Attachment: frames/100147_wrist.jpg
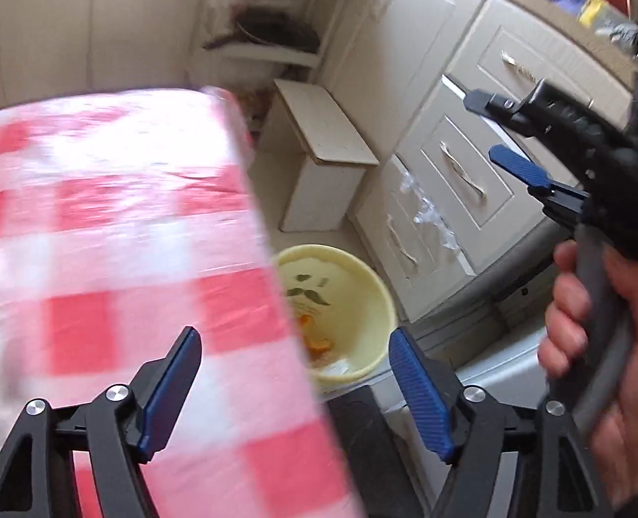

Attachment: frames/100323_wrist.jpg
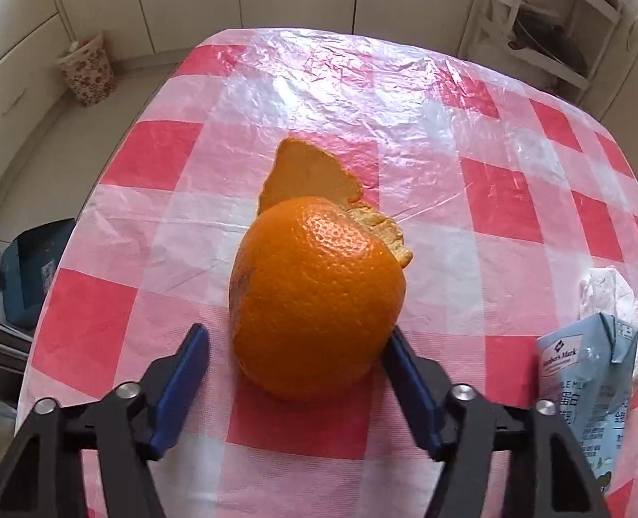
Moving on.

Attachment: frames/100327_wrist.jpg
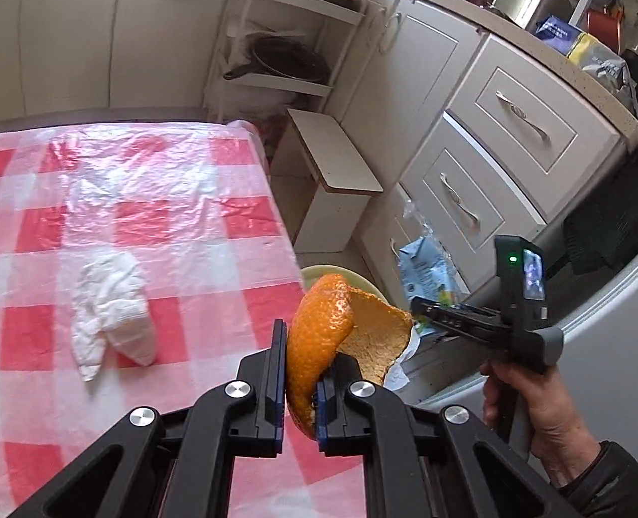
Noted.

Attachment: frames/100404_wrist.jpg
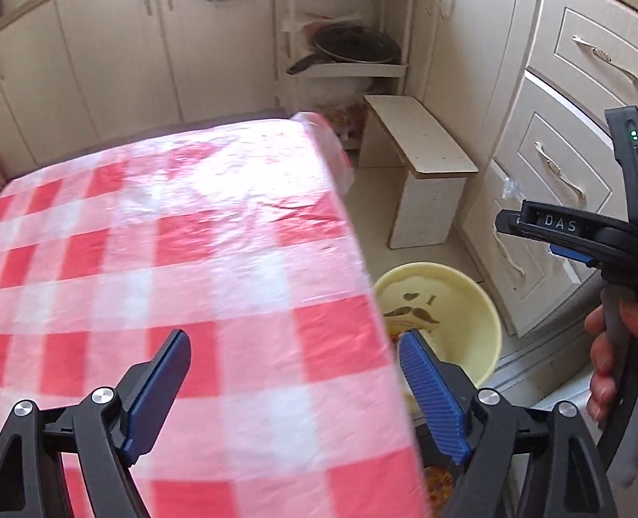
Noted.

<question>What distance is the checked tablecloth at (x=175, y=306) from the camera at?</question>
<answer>0.214 m from the camera.</answer>
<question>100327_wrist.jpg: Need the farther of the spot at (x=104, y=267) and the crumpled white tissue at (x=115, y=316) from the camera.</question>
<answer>The spot at (x=104, y=267) is further away.</answer>
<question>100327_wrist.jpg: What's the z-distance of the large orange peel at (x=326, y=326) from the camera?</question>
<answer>That's 0.090 m.</answer>
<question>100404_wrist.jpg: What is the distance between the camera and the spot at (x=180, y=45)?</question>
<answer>0.761 m.</answer>
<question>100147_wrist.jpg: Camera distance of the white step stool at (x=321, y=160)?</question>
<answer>I'd say 0.627 m.</answer>
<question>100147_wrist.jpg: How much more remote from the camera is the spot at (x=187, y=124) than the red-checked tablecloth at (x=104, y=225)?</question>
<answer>Depth difference is 0.091 m.</answer>
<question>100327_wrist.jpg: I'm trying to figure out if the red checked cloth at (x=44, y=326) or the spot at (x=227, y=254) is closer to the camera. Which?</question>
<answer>Pretty sure it's the red checked cloth at (x=44, y=326).</answer>
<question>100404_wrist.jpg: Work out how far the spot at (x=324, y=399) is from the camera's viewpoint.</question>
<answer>The spot at (x=324, y=399) sits about 0.179 m away.</answer>
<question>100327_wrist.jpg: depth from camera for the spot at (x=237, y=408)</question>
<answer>The spot at (x=237, y=408) sits about 0.072 m away.</answer>
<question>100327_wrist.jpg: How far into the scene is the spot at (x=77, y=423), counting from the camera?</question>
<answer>It's about 0.139 m away.</answer>
